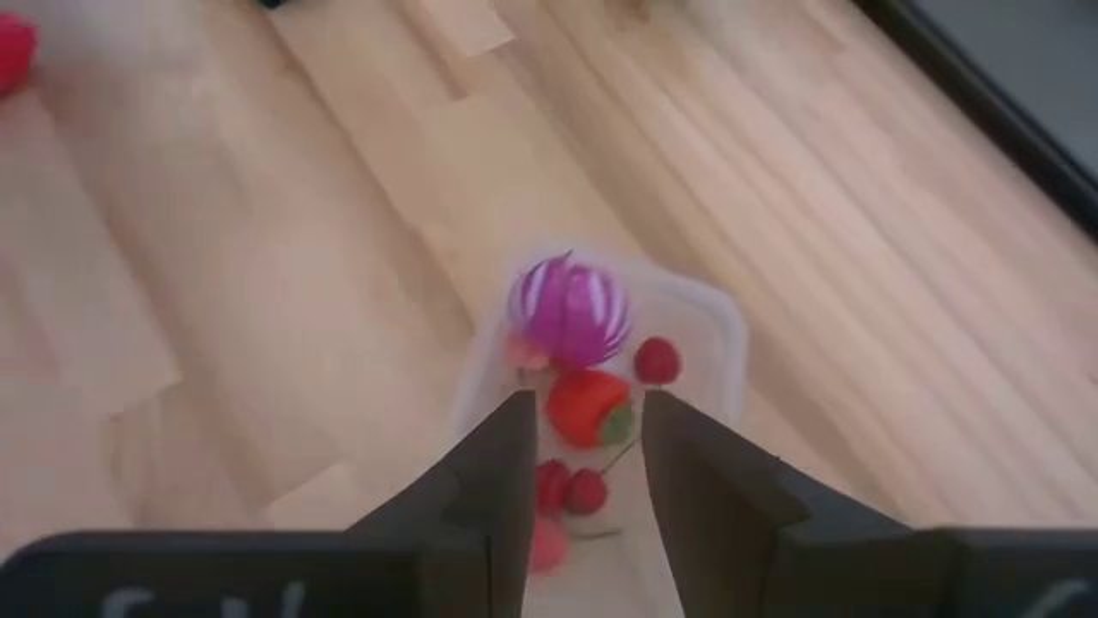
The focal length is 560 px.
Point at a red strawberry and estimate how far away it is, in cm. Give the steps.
Position in the image: (657, 363)
Edges: (635, 360), (680, 360)
Apparent size = 680 - 635 = 45 px
Actual size ≈ 2.4 cm
Depth = focal length * actual size / apparent size = 560 * 2.4 / 45 = 29.9 cm
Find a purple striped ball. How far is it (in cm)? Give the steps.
Position in the image: (570, 299)
Edges: (517, 282), (625, 338)
Apparent size = sqrt((625 - 517)^2 + (338 - 282)^2) = 122 px
Actual size ≈ 5.4 cm
Depth = focal length * actual size / apparent size = 560 * 5.4 / 122 = 24.8 cm
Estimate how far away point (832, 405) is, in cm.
32.1
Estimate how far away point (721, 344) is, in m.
0.274
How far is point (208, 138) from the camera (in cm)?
33.0
